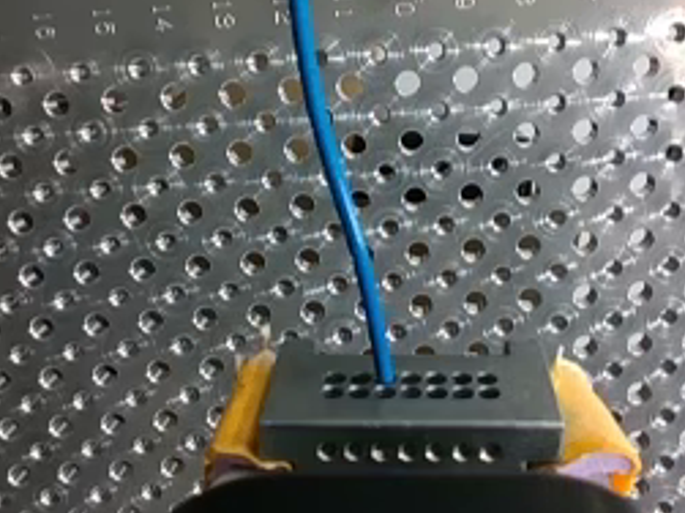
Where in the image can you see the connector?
[413,407]

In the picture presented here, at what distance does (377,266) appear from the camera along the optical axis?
297 mm

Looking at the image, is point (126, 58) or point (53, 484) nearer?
point (126, 58)

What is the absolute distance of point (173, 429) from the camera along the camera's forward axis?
0.320 meters

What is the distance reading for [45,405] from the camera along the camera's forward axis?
0.321 metres

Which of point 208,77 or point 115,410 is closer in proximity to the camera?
point 208,77

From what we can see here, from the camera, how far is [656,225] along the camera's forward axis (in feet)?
0.940

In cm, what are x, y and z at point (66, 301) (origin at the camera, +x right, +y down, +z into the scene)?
(-10.1, 1.7, 31.1)

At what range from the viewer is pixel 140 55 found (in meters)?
0.283

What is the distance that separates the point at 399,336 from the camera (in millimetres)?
307

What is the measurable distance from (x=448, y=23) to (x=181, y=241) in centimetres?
12.1

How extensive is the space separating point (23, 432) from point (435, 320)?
6.46 inches

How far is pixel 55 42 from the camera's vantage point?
0.284 m

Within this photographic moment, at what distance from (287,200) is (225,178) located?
0.023 metres

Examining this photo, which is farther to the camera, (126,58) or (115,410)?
(115,410)

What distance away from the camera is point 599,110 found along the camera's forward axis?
0.277 metres

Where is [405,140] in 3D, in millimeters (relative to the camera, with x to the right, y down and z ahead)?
(22, -41, 289)

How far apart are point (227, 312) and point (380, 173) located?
7.6 centimetres
